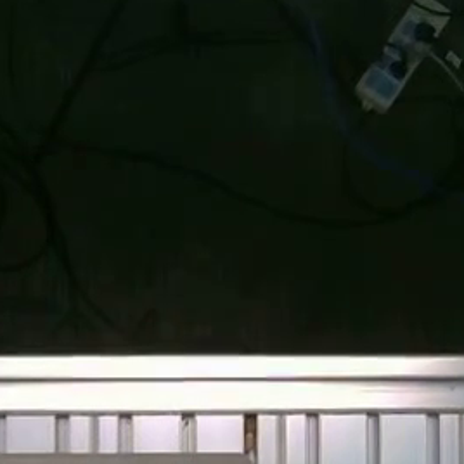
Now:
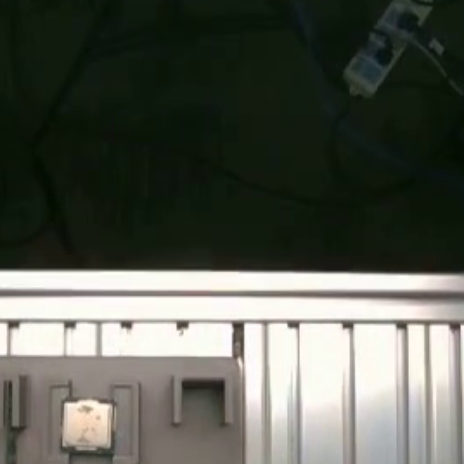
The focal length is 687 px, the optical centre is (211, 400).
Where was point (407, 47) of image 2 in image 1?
[423, 60]
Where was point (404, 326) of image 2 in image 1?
[436, 416]
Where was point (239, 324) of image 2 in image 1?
[252, 415]
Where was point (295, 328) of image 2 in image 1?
[314, 419]
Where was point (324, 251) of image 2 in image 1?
[336, 274]
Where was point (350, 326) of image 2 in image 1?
[376, 416]
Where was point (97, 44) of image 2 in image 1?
[99, 57]
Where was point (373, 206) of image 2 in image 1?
[386, 227]
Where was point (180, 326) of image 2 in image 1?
[186, 418]
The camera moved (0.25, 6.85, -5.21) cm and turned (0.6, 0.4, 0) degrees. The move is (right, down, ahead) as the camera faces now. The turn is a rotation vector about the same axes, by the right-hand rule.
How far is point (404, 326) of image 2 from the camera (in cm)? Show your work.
Same point in image 1: (436, 416)
Lens distortion: small
With the camera's turn undone = (436, 416) rotated by (-0.6, -0.4, 0) degrees = (431, 423)
Parallax in y = 423 - 326 = 97 px
Pixels from centre = 423 - 400 = 23 px
Depth = (focal length · move down - pixels from centre · move ahead) / parallax = (687 · 6.85 - 23 · (-5.21)) / 97 = (4705.95 - (-119.83)) / 97 = 4825.78 / 97 = 49.8 cm
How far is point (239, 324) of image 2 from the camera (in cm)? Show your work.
Same point in image 1: (252, 415)
Lens distortion: small
With the camera's turn undone = (252, 415) rotated by (-0.6, -0.4, 0) degrees = (247, 422)
Parallax in y = 422 - 324 = 98 px
Pixels from centre = 422 - 400 = 22 px
Depth = (focal length · move down - pixels from centre · move ahead) / parallax = (687 · 6.85 - 22 · (-5.21)) / 98 = (4705.95 - (-114.62)) / 98 = 4820.57 / 98 = 49.2 cm
